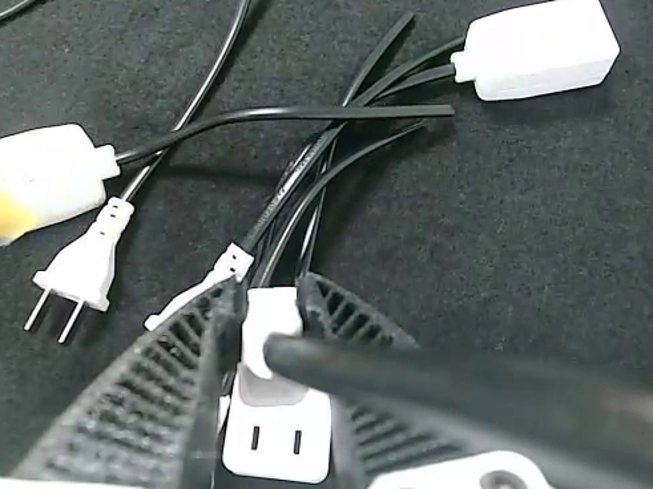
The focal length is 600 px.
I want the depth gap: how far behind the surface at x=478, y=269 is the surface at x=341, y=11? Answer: 0.040 metres
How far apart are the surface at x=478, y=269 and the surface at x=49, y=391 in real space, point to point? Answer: 0.146 metres
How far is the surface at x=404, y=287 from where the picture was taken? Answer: 0.205 metres
